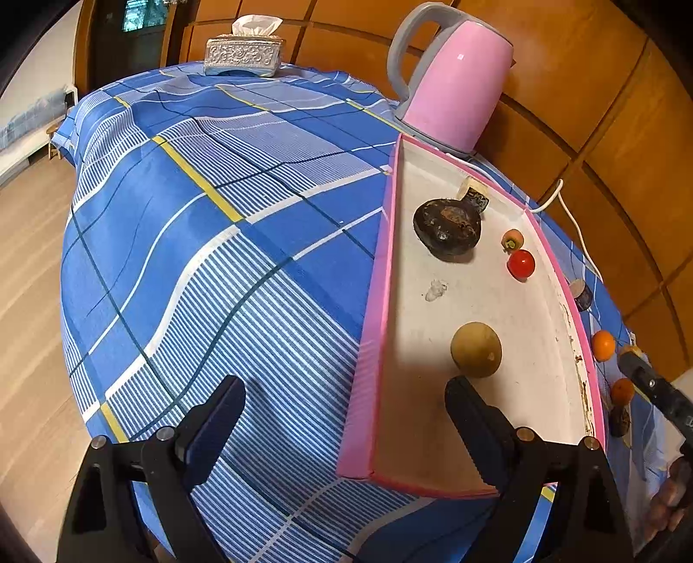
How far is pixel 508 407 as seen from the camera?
125mm

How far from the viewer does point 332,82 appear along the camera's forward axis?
452 millimetres

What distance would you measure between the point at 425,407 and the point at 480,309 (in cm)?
8.5

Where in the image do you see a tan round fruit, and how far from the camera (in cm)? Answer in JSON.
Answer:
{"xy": [475, 349], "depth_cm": 11.5}

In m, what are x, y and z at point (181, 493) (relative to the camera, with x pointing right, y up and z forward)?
(-0.038, -0.045, 0.041)

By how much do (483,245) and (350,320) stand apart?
159 mm

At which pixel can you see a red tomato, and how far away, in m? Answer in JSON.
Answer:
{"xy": [521, 263], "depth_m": 0.191}

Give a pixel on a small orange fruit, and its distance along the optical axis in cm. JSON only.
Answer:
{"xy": [512, 239], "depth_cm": 21.6}

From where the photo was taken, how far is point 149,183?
0.473 ft

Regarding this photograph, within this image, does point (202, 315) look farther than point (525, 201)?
No

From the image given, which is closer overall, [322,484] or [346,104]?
[322,484]

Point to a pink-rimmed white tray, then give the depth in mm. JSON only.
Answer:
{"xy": [376, 329], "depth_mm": 100}

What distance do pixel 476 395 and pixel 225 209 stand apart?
0.162 metres

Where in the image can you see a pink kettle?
(455, 82)

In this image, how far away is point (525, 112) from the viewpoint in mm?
336

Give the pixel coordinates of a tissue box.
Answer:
(244, 52)

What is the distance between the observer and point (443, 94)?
275 mm

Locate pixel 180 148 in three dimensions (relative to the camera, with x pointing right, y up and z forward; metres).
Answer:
(-0.134, 0.126, 0.161)

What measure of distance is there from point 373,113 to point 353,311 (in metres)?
0.375

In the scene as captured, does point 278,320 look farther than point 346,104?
No

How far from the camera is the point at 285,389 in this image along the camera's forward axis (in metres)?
0.118

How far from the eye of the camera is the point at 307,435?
4.60 inches

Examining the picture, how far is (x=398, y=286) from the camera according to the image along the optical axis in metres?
0.147
